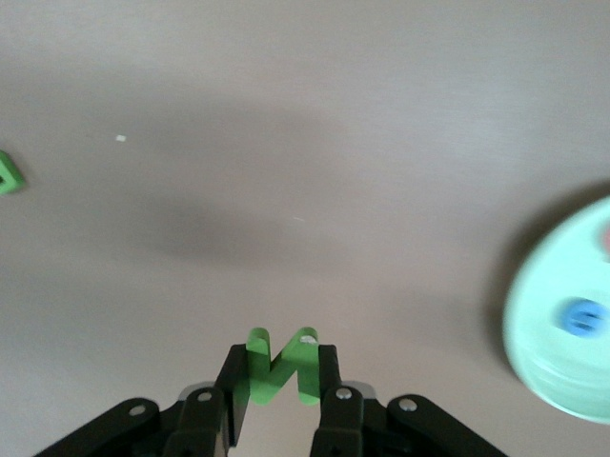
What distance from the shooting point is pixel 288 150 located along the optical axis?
0.272 meters

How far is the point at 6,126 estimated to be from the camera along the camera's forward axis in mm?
276

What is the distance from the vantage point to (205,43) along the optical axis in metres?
0.253

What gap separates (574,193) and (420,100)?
135 millimetres

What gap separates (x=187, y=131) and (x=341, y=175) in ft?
0.388

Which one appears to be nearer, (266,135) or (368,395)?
(368,395)

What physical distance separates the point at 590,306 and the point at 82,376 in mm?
444

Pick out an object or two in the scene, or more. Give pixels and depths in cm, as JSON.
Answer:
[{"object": "green letter", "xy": [278, 367], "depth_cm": 14.8}]

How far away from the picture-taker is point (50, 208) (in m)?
0.293

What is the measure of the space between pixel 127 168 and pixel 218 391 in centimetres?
22.0

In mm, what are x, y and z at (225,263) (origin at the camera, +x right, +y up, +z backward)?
(-67, -27, -300)

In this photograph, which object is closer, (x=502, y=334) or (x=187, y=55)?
(x=187, y=55)

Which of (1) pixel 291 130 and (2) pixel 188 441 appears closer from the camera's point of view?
(2) pixel 188 441

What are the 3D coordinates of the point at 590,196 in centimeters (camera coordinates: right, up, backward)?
(21.0, 2.5, -27.1)

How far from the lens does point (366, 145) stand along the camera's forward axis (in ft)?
0.879

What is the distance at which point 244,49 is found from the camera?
0.829ft

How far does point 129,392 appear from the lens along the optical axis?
344 mm

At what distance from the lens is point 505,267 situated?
290mm
